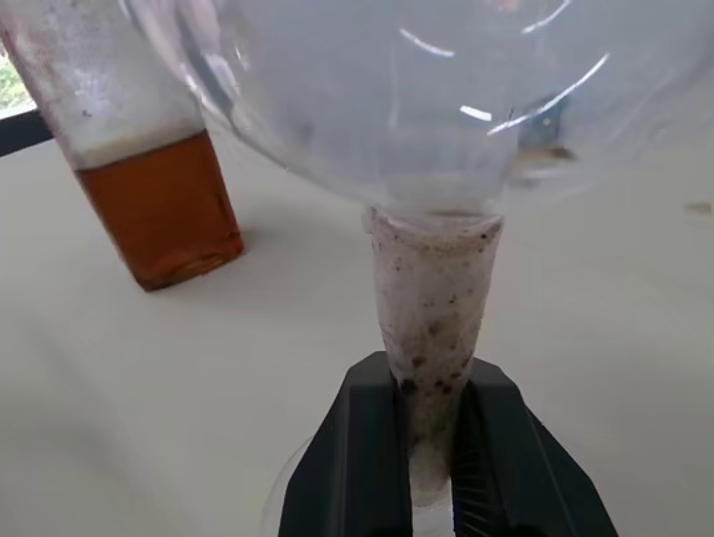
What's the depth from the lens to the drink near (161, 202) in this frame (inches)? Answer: approximately 9.0 in
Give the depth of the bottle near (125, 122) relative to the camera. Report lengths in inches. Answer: approximately 8.3 in
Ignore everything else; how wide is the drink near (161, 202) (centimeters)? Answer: approximately 5.3 cm
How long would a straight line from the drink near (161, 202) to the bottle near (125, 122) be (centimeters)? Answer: approximately 3.5 cm
